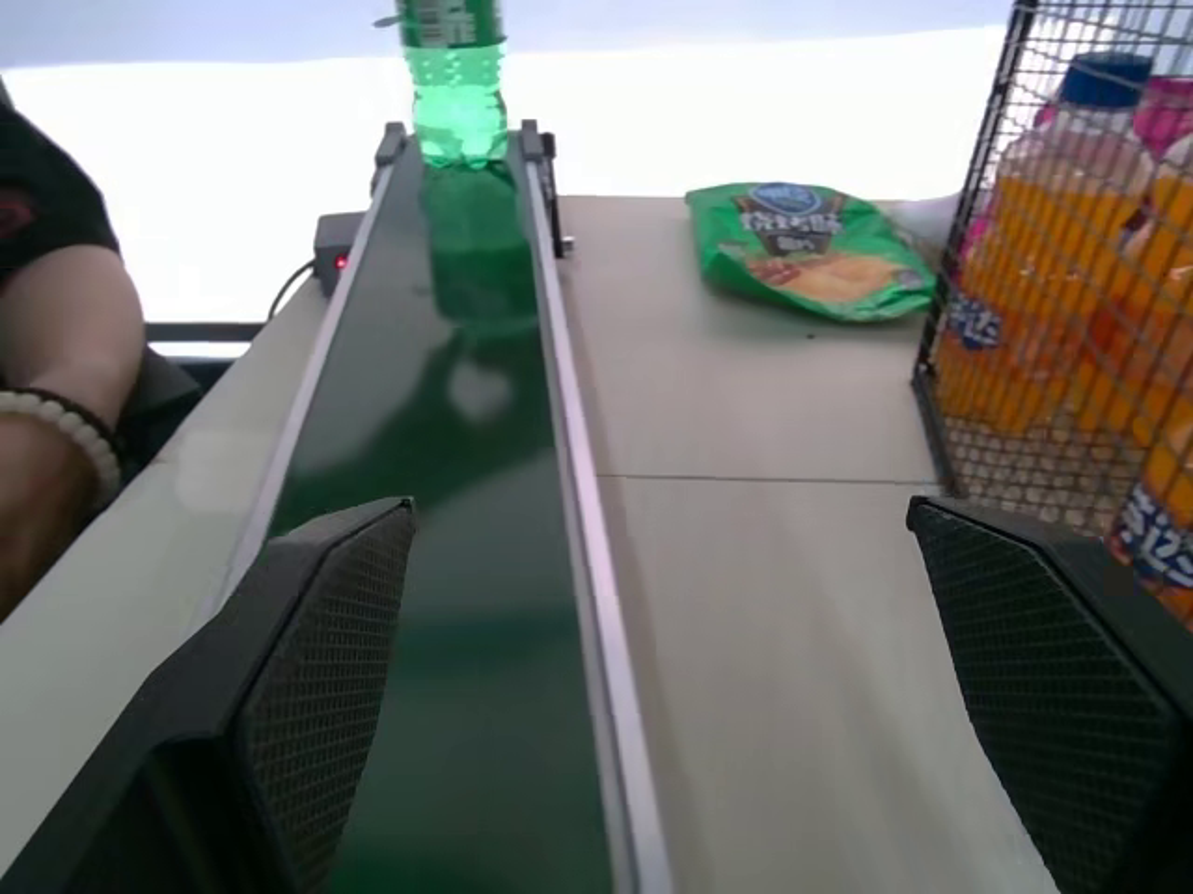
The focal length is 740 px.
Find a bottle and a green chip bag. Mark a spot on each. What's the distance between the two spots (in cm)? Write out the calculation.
Bottle: pixel (453, 38), depth: about 42.4 cm
Green chip bag: pixel (813, 250), depth: about 48.1 cm
Gap in the image plane: about 25.0 cm
Depth gap = 48.1 - 42.4 = 5.7 cm
Distance = sqrt(gap in the image plane^2 + depth gap^2) = sqrt(25.0^2 + 5.7^2) = 25.6 cm
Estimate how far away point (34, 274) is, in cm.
51.9
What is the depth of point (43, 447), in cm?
36.5
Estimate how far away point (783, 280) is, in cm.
45.8
